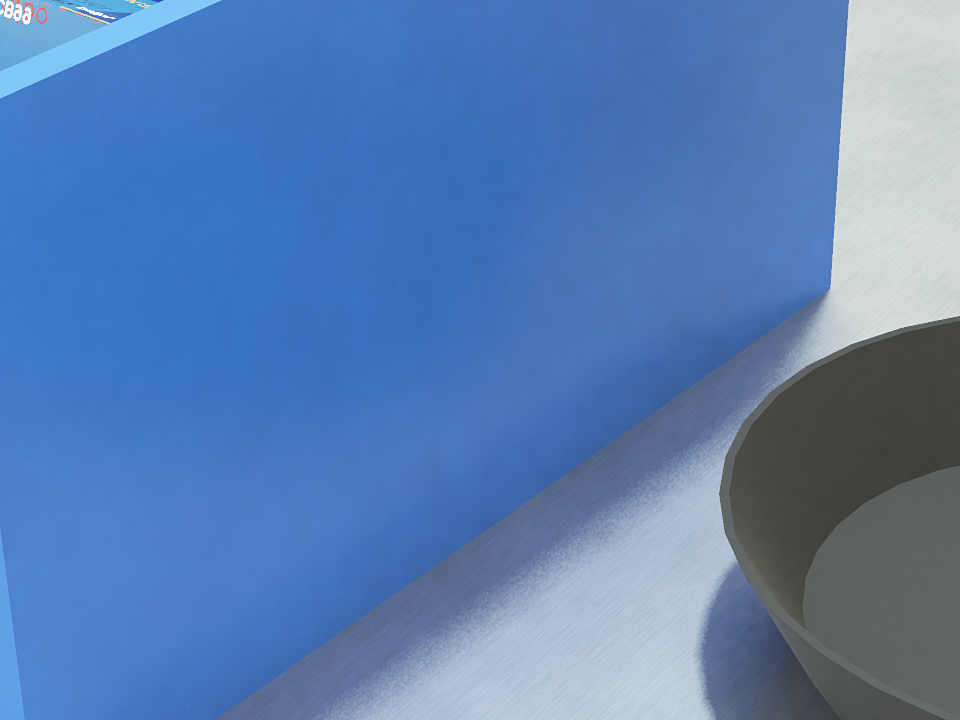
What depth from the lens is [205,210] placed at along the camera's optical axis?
2.271 ft

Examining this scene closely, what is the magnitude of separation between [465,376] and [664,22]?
0.132 meters

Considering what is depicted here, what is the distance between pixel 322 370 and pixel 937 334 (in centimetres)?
23.1

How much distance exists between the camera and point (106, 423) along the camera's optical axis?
0.688 m

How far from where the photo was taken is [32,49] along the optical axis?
31.00 inches

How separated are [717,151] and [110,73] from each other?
11.69 inches

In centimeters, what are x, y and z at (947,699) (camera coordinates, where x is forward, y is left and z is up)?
(76.6, -13.7, -9.9)

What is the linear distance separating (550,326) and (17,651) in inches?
8.98

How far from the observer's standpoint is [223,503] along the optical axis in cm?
73.8

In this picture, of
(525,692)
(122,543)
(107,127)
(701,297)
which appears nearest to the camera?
(107,127)

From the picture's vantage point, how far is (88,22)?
773 mm

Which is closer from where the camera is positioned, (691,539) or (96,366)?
(96,366)

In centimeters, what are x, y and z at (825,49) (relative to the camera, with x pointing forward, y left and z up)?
(92.5, -12.2, 11.0)

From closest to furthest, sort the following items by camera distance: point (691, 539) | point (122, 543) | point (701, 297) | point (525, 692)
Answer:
1. point (122, 543)
2. point (525, 692)
3. point (691, 539)
4. point (701, 297)

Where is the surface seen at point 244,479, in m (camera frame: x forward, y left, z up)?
(0.742, 0.067, -0.034)

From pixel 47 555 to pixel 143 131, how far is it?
11.5 cm

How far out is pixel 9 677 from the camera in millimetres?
697

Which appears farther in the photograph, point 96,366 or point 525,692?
point 525,692

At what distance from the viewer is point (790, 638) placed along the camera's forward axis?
74.1cm

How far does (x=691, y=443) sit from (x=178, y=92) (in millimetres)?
288

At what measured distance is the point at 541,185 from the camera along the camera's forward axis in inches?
31.99

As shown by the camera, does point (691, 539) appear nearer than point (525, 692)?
No

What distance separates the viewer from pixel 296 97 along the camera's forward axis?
27.82 inches
